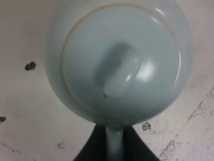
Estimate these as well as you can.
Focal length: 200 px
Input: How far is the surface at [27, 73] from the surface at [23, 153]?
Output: Roughly 93 mm in a straight line.
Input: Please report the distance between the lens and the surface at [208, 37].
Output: Depth: 228 mm.
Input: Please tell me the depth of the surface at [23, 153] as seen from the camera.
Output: Somewhere near 234 mm.
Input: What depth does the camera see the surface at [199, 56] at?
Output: I'd say 231 mm.
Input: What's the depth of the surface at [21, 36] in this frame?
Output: The depth is 213 mm.
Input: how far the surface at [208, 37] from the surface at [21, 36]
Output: The distance is about 202 mm.
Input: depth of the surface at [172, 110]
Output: Close to 238 mm.
